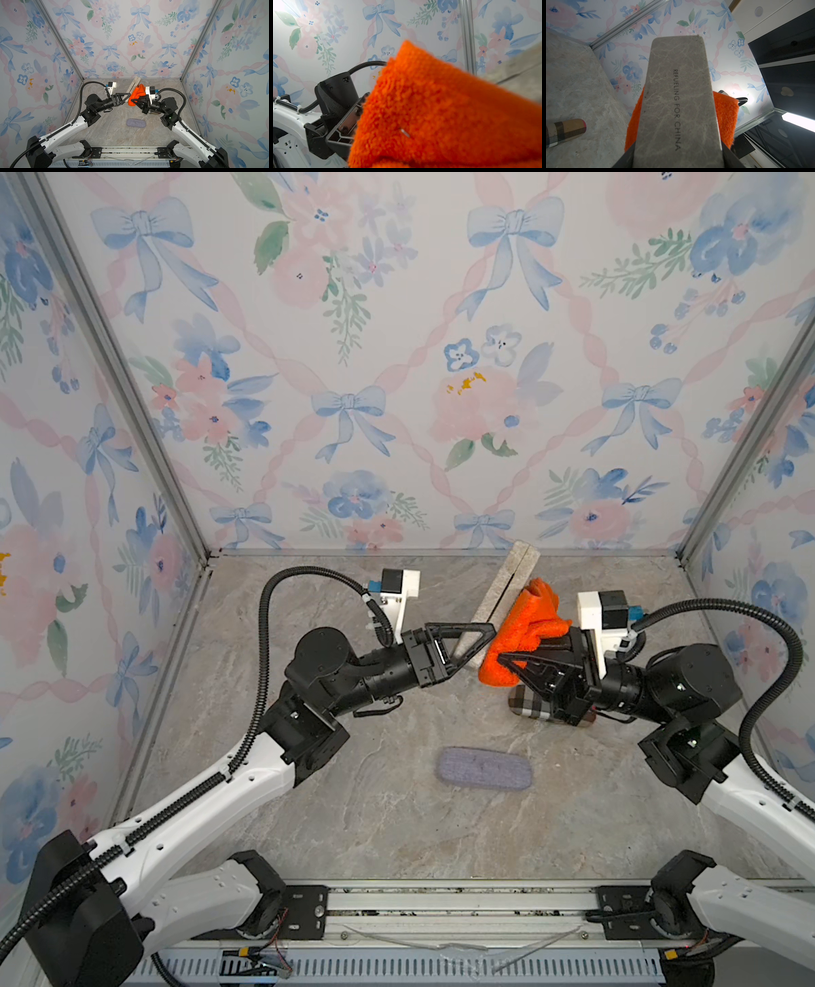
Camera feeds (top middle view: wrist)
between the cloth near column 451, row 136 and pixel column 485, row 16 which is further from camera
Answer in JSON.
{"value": "pixel column 485, row 16"}
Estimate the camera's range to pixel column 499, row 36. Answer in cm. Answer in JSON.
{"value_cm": 71.4}
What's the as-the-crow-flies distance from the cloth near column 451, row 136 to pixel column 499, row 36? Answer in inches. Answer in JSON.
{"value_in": 30.0}
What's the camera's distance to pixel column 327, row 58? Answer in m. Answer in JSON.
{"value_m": 0.621}
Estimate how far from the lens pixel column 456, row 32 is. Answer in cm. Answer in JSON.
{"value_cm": 82.9}
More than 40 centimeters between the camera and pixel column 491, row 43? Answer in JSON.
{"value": true}
